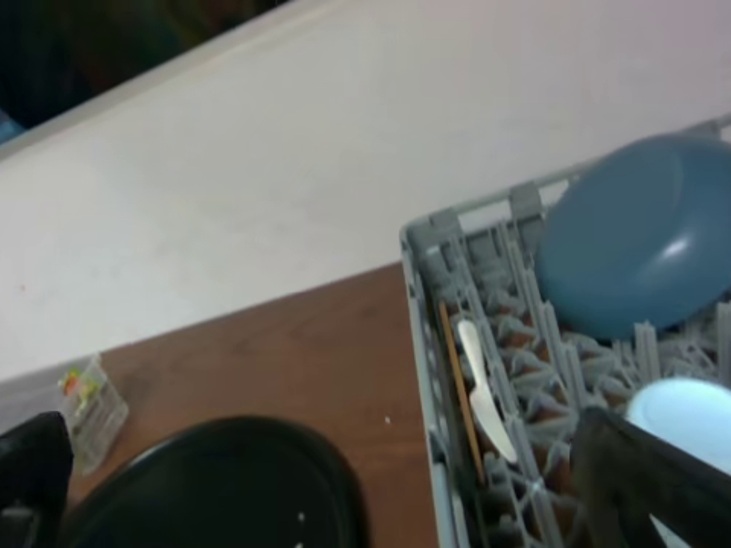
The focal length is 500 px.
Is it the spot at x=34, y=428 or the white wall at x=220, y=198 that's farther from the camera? white wall at x=220, y=198
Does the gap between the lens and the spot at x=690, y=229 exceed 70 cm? no
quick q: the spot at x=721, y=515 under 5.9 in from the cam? yes
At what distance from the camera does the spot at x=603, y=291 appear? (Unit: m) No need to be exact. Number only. 0.41
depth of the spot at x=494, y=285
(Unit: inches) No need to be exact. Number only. 23
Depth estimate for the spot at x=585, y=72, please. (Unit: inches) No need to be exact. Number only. 24
